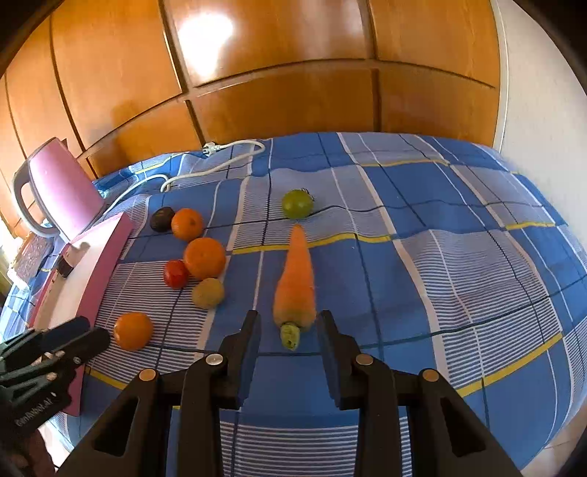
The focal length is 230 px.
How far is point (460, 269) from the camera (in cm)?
16.1
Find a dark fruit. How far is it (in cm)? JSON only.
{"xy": [160, 222], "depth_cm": 27.0}
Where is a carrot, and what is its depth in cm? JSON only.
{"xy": [294, 302], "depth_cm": 14.9}
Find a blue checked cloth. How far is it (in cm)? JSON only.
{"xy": [443, 260], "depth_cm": 16.9}
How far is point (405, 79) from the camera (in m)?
0.32
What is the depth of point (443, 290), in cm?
14.9
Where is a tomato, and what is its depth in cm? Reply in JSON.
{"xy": [176, 275], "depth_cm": 19.4}
